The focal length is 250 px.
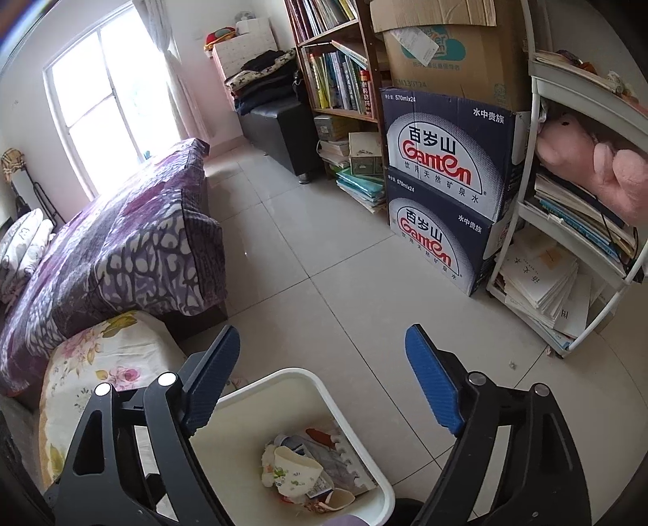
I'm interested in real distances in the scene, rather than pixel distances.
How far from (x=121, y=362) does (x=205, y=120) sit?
7.586ft

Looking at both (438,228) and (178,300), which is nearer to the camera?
(178,300)

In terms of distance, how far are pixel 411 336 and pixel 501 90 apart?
17.88 inches

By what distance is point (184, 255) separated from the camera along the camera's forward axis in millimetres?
494

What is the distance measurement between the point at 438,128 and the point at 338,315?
1.687 feet

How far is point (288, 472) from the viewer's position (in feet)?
1.03

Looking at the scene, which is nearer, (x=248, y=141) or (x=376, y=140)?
(x=376, y=140)

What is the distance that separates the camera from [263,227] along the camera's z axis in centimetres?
101.6

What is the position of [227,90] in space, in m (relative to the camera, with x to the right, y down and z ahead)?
(-0.798, -1.428, 1.571)

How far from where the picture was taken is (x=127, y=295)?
0.46 meters

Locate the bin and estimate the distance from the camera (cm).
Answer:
[357, 449], 20.3 cm

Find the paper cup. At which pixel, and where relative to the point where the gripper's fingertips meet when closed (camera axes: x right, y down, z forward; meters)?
[294, 471], offset (-0.052, 0.313, 0.182)

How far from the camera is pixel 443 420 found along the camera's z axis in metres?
0.07

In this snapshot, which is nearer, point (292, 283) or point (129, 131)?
point (292, 283)

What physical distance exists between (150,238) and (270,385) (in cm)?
42.5

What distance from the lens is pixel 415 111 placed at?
0.46m

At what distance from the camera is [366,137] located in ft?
2.60

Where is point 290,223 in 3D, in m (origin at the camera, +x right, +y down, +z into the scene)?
(-0.135, -0.165, 0.990)

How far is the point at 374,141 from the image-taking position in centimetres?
77.6
